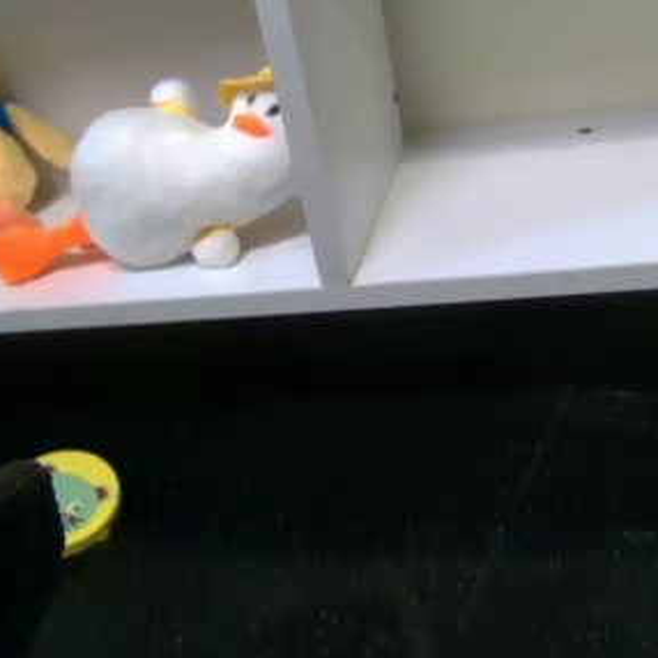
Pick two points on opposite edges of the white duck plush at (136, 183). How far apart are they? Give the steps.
Actual size ~ 7.5 cm
Edges: (128, 109), (146, 266)
Size in the image = sqrt((146 - 128)**2 + (266 - 109)**2) = 158 px
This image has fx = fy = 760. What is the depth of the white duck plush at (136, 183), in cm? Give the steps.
Distance = focal length * actual size / size in the image = 760 * 7.5 / 158 = 36.1 cm
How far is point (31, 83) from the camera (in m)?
0.469
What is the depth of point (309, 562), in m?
0.309
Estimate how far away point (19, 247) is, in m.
0.374
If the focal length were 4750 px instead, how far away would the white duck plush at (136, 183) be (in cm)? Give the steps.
Distance = focal length * actual size / size in the image = 4750 * 7.5 / 158 = 225.5 cm
